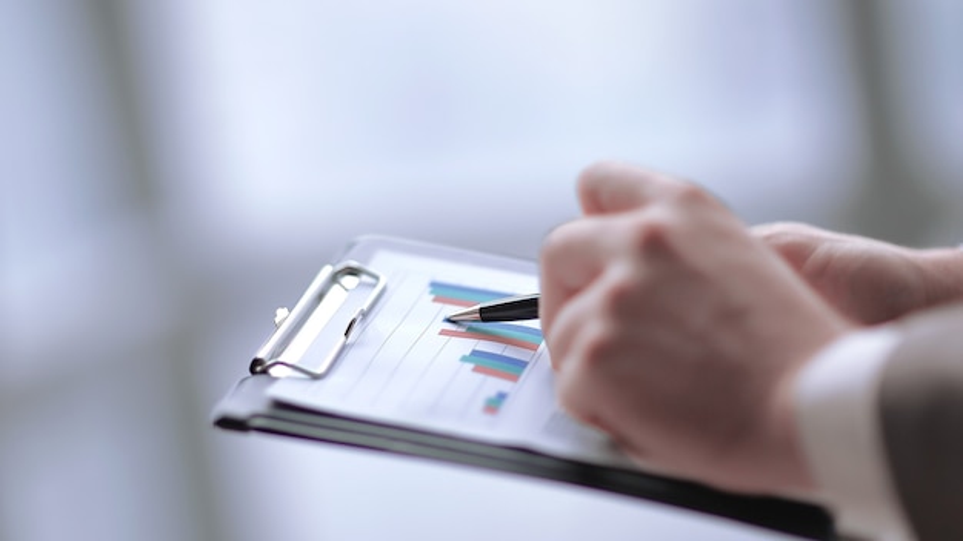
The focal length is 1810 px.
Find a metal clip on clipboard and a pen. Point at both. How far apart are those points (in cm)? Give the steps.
Metal clip on clipboard: at (306, 309), depth ≈ 103.0 cm
Pen: at (500, 309), depth ≈ 101.8 cm
Difference in the image plane ≈ 11.0 cm
Depth difference = 103.0 - 101.8 = 1.2 cm
Distance = √(difference in the image plane² + depth difference²) = √(11.0² + 1.2²) = 11.1 cm
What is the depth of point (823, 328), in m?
0.843
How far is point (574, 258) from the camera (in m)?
0.881
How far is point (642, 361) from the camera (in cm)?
83.7
